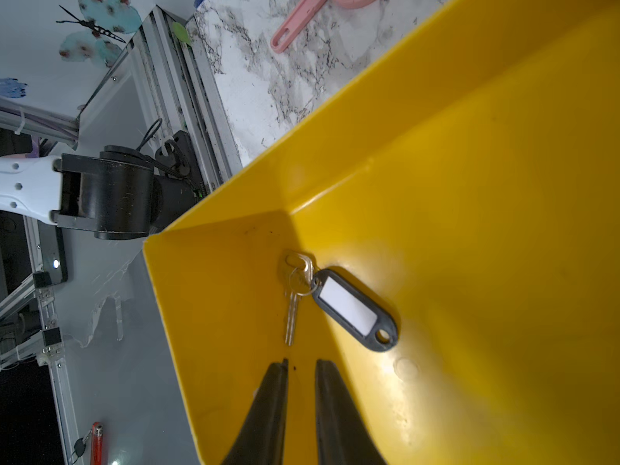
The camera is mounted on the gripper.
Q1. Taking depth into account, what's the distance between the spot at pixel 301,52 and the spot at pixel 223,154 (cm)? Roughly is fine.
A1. 16 centimeters

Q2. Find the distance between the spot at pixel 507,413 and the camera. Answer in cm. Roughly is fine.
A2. 11 centimeters

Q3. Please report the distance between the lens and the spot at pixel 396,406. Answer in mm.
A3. 128 millimeters

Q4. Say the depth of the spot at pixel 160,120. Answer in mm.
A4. 399 millimeters

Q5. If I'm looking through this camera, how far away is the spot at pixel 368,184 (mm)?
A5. 130 millimeters

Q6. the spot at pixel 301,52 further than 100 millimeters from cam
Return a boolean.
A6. true

